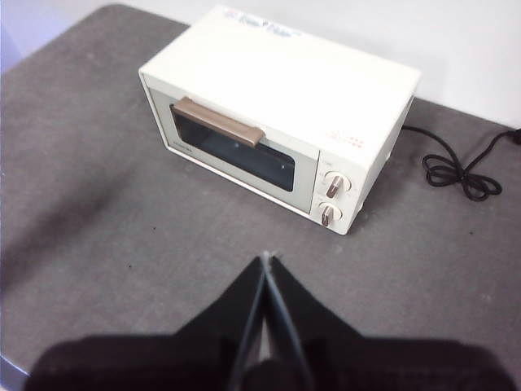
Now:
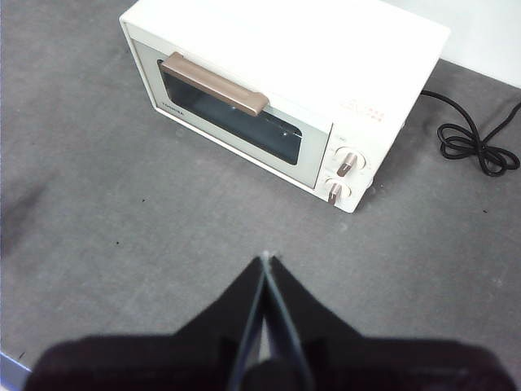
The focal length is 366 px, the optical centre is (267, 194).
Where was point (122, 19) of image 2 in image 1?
[141, 71]
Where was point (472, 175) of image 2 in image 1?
[457, 200]
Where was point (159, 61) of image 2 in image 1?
[171, 105]
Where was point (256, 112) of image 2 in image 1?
[253, 143]
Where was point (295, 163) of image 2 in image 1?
[291, 190]
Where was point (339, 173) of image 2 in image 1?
[328, 195]
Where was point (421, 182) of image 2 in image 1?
[409, 207]
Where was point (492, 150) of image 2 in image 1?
[473, 177]
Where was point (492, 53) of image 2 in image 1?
[469, 92]
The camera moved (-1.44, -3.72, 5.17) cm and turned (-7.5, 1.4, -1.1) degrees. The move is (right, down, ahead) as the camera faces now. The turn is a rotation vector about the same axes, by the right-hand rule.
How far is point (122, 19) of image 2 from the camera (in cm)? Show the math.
Same point in image 1: (141, 71)
Lens distortion: small
Corrected for the turn = (141, 71) rotated by (7.5, -1.4, 1.1) degrees = (127, 11)
Disparity in y = 11 - 19 = -8 px, too small to triangulate
Depth by eye ≈ 45.0 cm
